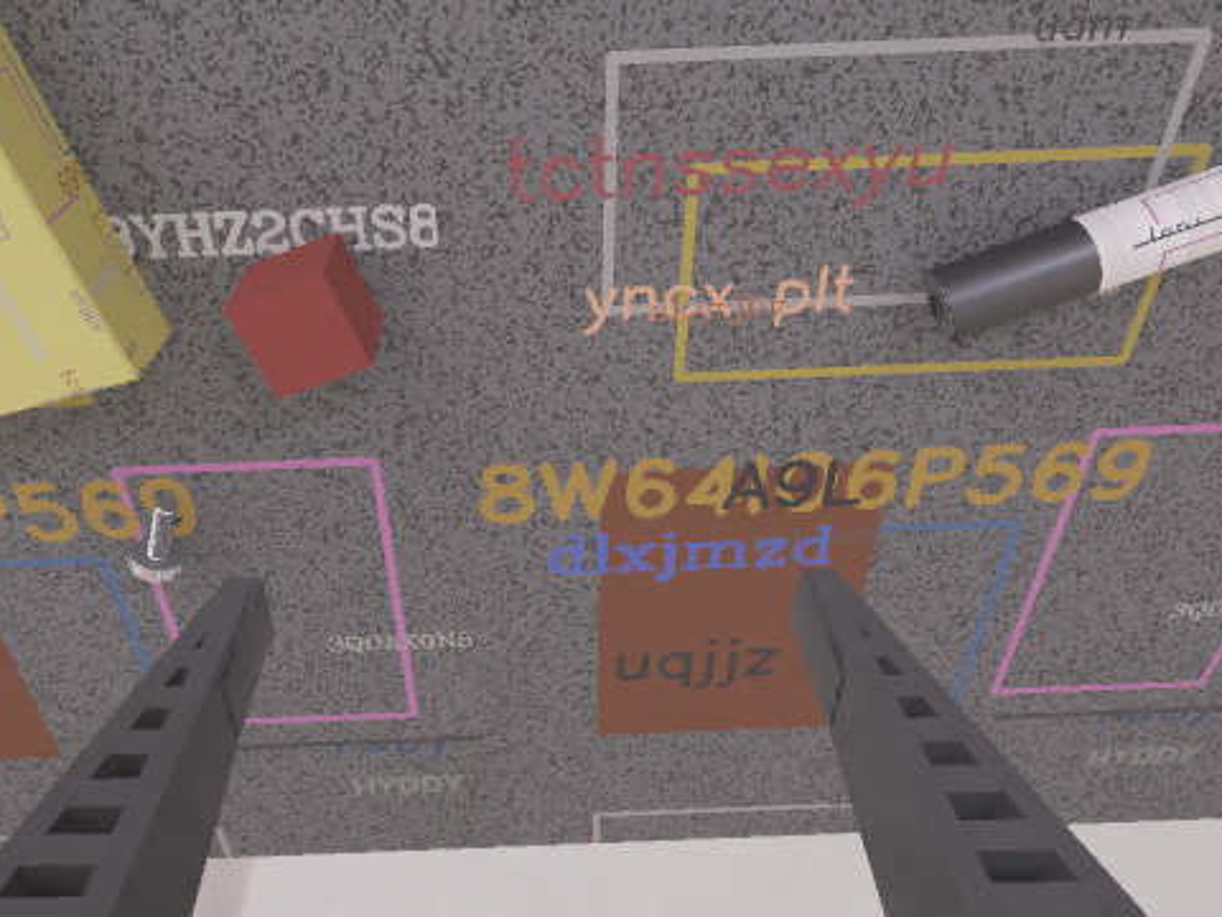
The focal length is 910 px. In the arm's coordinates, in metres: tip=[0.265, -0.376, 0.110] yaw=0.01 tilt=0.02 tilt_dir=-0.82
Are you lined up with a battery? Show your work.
Battery: pixel (1090, 253)
Going straight down, the gripper lands at: (519, 299)
Error right in the picture ≈ 0.128 m
Error up in the picture ≈ 0.015 m
Picture right, in the arm's axes = (cos(yaw), sin(yaw)) = (cos(0.01), sin(0.01)) = (1.000, 0.010)
Picture up, in the arm's axes = (-sin(yaw), cos(yaw)) = (-0.010, 1.000)
Move = error right · picture right + error up · picture up = 0.128 · (1.000, 0.010) + 0.015 · (-0.010, 1.000) = (0.128, 0.016) m
Goal = tip + move = (0.265, -0.376) + (0.128, 0.016) = (0.393, -0.360) m
Distance to move = √(0.128² + 0.016²) = 0.129 m
Lined up (within 0.02 m)? 0.129 ≥ 0.02, so no
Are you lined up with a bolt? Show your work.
Bolt: pixel (159, 548)
Going straight down, the gripper lands at: (519, 299)
Error right in the picture ≈ -0.103 m
Error up in the picture ≈ -0.069 m
Picture right, in the arm's axes = (cos(yaw), sin(yaw)) = (cos(0.01), sin(0.01)) = (1.000, 0.010)
Picture up, in the arm's axes = (-sin(yaw), cos(yaw)) = (-0.010, 1.000)
Move = error right · picture right + error up · picture up = -0.103 · (1.000, 0.010) + (-0.069) · (-0.010, 1.000) = (-0.102, -0.070) m
Goal = tip + move = (0.265, -0.376) + (-0.102, -0.070) = (0.163, -0.446) m
Distance to move = √((-0.102)² + (-0.070)²) = 0.124 m
Lined up (within 0.02 m)? 0.124 ≥ 0.02, so no
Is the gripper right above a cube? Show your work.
Cube: pixel (306, 317)
Going straight down, the gripper lands at: (519, 299)
Error right in the picture ≈ -0.047 m
Error up in the picture ≈ 0.008 m
Picture right, in the arm's axes = (cos(yaw), sin(yaw)) = (cos(0.01), sin(0.01)) = (1.000, 0.010)
Picture up, in the arm's axes = (-sin(yaw), cos(yaw)) = (-0.010, 1.000)
Move = error right · picture right + error up · picture up = -0.047 · (1.000, 0.010) + 0.008 · (-0.010, 1.000) = (-0.047, 0.008) m
Goal = tip + move = (0.265, -0.376) + (-0.047, 0.008) = (0.218, -0.368) m
Distance to move = √((-0.047)² + 0.008²) = 0.048 m
Lined up (within 0.02 m)? 0.048 ≥ 0.02, so no
